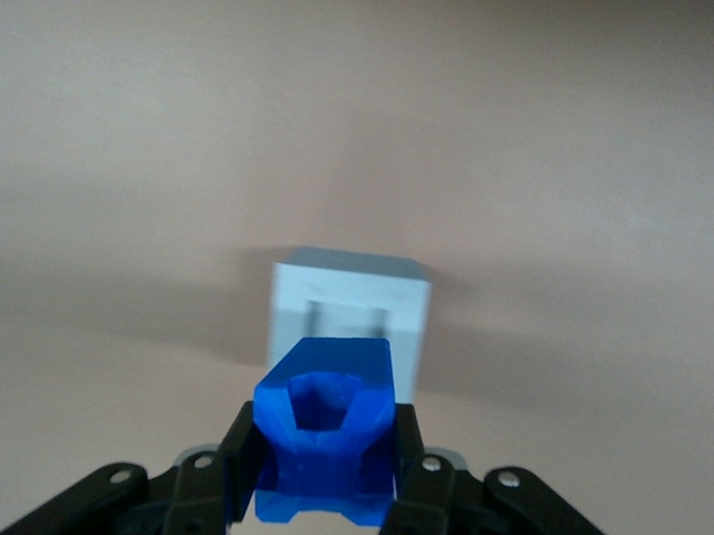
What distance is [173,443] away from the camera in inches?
14.06

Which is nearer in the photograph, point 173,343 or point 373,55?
point 373,55

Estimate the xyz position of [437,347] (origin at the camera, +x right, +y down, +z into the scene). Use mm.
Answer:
(61, 63, 344)

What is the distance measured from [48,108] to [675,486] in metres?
0.588

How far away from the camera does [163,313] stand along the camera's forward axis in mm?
335

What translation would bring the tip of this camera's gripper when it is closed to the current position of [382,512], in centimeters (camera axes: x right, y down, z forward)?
(1.6, 1.7, -3.2)

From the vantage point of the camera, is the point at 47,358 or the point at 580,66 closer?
the point at 580,66

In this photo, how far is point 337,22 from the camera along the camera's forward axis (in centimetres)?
29.6

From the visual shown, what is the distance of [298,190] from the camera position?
1.043 ft

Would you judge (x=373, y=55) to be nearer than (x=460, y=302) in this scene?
Yes

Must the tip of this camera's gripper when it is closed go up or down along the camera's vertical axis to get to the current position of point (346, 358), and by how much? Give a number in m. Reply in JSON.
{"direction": "up", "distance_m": 0.019}

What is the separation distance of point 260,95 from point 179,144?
0.227ft

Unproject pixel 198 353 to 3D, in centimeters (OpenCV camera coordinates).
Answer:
(-13.1, 6.9, 34.2)

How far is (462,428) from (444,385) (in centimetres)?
4.3

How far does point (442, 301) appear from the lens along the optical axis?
336 millimetres

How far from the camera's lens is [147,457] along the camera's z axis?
359 mm

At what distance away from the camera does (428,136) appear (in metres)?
0.312

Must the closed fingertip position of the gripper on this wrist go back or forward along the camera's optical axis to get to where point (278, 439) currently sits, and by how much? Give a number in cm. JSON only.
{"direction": "back", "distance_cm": 2.7}

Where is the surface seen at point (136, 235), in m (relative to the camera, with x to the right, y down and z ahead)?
(-0.170, -0.025, 0.323)

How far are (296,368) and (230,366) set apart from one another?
0.705 ft

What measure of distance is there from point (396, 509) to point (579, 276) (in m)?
0.303

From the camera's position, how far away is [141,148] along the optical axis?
31.1 centimetres

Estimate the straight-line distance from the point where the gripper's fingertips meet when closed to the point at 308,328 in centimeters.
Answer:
11.1

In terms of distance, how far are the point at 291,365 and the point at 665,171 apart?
321 mm

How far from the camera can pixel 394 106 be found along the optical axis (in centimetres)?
30.8
